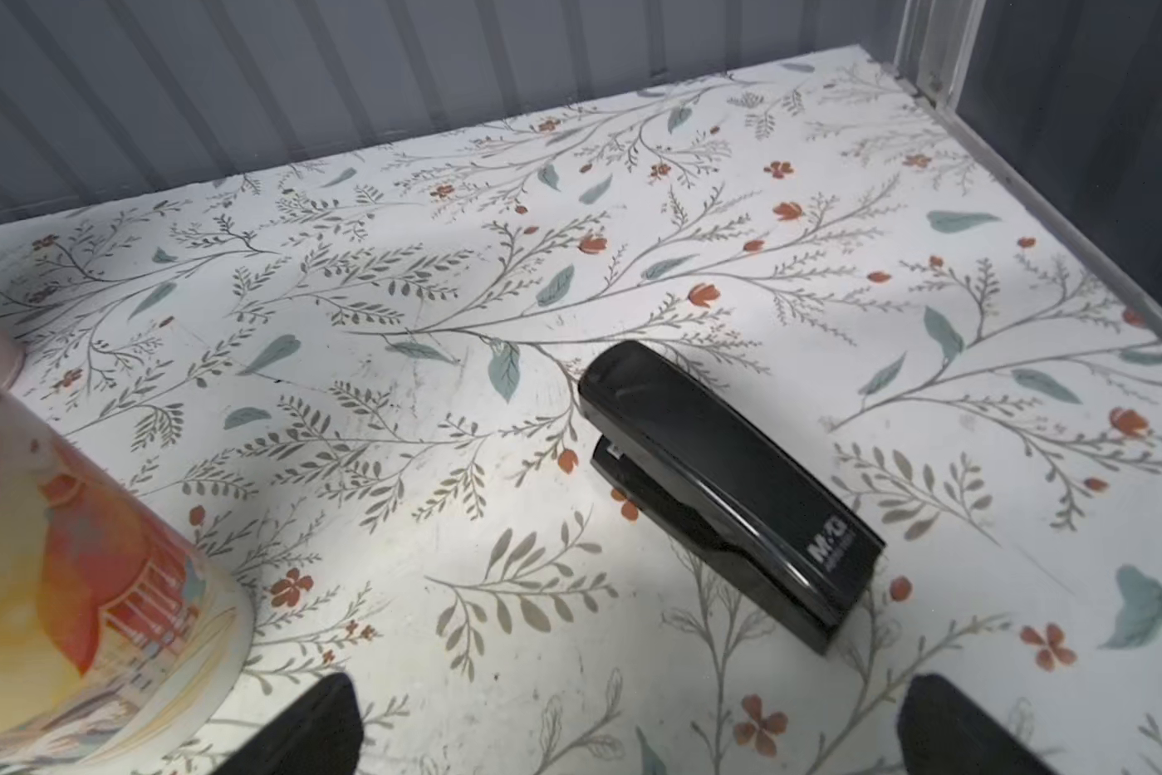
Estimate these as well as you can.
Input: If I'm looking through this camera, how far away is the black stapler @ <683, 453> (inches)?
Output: 6 inches
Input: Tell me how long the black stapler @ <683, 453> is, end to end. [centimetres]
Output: 10 centimetres
